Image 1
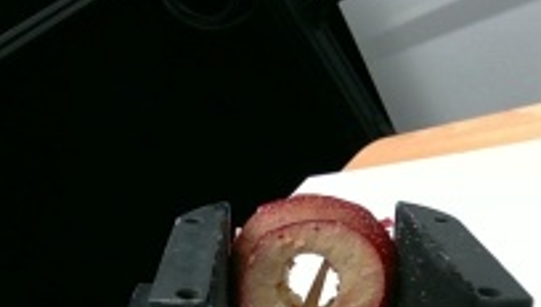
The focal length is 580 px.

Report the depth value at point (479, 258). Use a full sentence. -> In this image, the depth of point (479, 258) is roughly 8 cm.
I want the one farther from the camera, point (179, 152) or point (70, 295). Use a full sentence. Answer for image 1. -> Between point (70, 295) and point (179, 152), the one that lies farther from the camera is point (179, 152).
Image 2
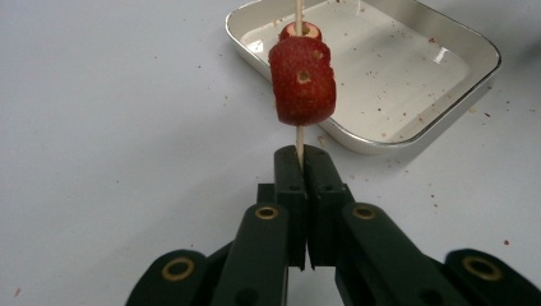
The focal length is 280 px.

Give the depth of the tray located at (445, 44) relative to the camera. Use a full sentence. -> In camera coordinates, the tray located at (445, 44) has a depth of 21 cm.
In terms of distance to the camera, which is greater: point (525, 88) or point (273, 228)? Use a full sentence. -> Measured from the camera, the farther of point (525, 88) and point (273, 228) is point (525, 88).
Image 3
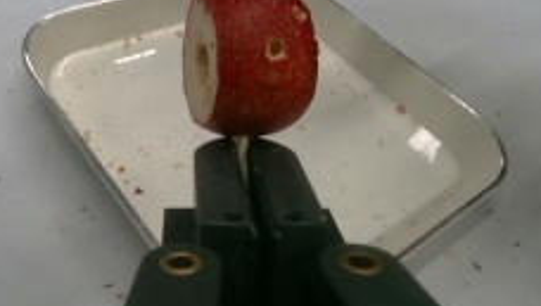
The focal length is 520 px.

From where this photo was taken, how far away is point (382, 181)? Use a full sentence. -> The photo places point (382, 181) at a depth of 21 cm.
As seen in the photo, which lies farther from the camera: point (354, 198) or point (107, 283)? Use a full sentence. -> Comparing point (107, 283) and point (354, 198), the more distant object is point (354, 198).
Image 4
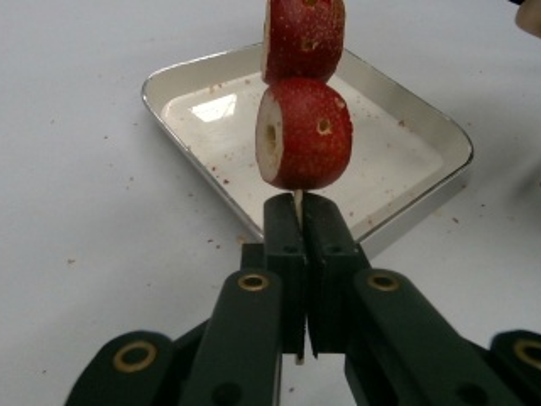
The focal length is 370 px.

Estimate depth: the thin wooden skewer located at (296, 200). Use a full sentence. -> Seen from the camera, the thin wooden skewer located at (296, 200) lies at a depth of 10 cm.
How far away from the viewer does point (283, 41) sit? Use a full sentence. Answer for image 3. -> The estimated depth of point (283, 41) from the camera is 9 cm.
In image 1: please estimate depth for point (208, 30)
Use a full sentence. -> Looking through the camera, point (208, 30) is about 157 cm away.
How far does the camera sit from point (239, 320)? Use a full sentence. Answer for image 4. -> Point (239, 320) appears at a camera distance of 6 cm.
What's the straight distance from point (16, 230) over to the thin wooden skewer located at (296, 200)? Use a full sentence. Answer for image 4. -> The distance separating point (16, 230) and the thin wooden skewer located at (296, 200) is roughly 13 cm.
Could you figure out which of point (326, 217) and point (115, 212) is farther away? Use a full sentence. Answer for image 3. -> Of point (326, 217) and point (115, 212), the more distant from the viewpoint is point (115, 212).
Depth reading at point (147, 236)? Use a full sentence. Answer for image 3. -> From where the picture was taken, point (147, 236) is about 14 cm away.
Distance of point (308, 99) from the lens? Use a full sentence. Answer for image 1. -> From the look of it, point (308, 99) is 174 cm from the camera.
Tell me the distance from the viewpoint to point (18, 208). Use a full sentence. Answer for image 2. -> From where the picture was taken, point (18, 208) is about 13 cm away.
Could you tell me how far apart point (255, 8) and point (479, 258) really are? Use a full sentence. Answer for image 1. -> A straight line from point (255, 8) to point (479, 258) would be 161 cm long.
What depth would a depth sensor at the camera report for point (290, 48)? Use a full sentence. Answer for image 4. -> From the lens, point (290, 48) is about 9 cm away.
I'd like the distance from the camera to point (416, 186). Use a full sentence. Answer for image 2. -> The distance from the camera to point (416, 186) is 15 cm.
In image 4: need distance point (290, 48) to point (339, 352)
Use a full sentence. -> Measured in 3D, the distance from point (290, 48) to point (339, 352) is 7 cm.
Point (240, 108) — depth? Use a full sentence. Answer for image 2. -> Looking through the camera, point (240, 108) is about 17 cm away.
